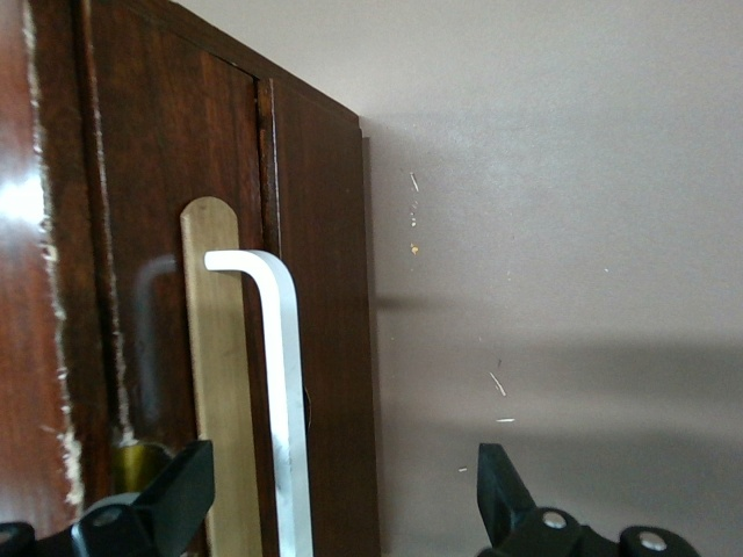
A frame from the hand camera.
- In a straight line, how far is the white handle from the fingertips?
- 0.073 m.
